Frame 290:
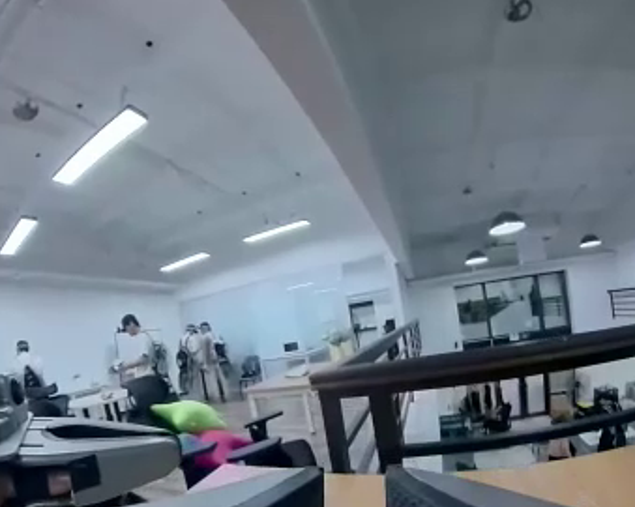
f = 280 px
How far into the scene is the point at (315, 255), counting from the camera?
5.77 meters.

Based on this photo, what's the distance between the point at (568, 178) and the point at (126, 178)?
7.75 meters.

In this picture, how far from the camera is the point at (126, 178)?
4.01 meters.

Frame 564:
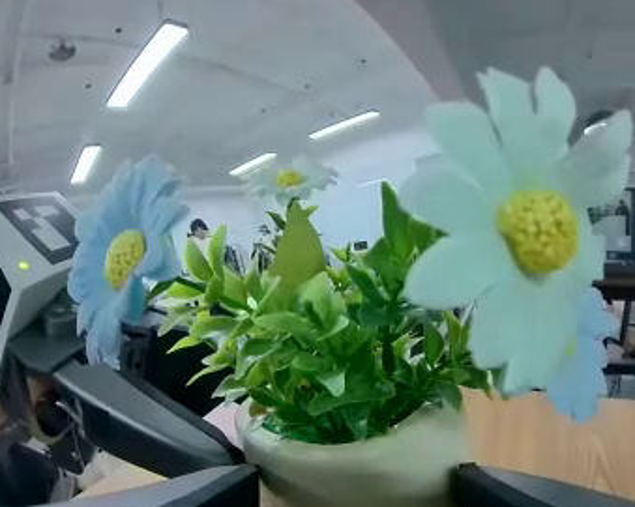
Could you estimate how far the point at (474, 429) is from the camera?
0.39 meters.

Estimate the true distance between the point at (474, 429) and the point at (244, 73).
4.85 meters.

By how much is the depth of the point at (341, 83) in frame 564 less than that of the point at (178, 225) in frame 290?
1.11 meters.

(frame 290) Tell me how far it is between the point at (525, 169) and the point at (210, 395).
7.33 meters.

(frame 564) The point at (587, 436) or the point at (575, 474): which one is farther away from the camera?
The point at (587, 436).

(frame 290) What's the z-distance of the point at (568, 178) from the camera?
4.57 meters.

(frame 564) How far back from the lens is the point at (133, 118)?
4.32 meters.

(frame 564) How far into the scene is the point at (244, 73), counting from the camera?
4.01 meters.

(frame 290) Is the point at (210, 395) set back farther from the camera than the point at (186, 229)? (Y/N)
N.

